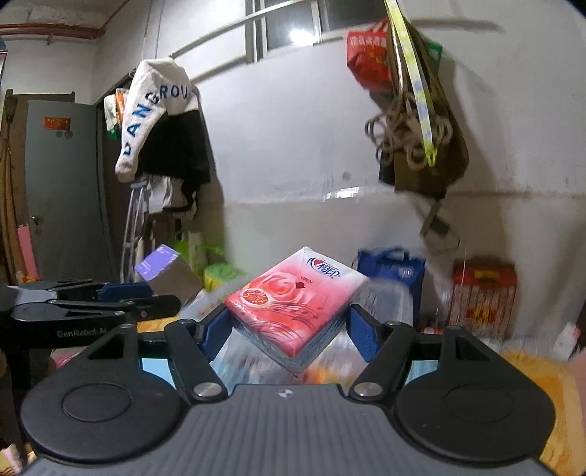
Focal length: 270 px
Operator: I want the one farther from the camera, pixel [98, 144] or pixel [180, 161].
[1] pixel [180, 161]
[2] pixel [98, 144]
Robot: [2]
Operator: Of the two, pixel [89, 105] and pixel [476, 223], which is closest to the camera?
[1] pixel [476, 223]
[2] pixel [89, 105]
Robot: [1]
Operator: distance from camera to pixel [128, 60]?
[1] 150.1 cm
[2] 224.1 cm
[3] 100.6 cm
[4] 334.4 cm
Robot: [1]
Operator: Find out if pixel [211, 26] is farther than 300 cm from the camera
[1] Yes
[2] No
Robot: [2]
